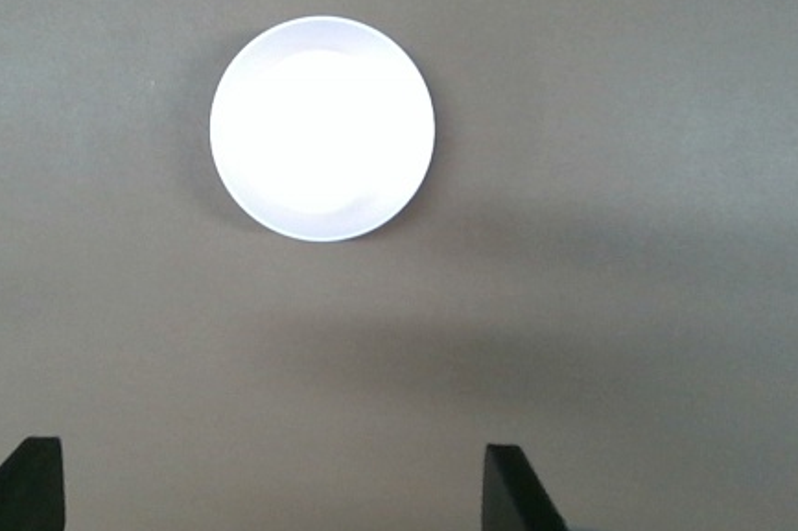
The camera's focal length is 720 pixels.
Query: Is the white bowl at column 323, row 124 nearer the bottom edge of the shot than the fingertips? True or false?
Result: False.
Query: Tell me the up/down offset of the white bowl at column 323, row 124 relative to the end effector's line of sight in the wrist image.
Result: I'd say 0.092 m up.
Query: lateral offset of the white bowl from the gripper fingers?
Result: Probably 0.012 m to the right.
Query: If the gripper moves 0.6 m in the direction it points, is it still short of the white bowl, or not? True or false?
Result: False.
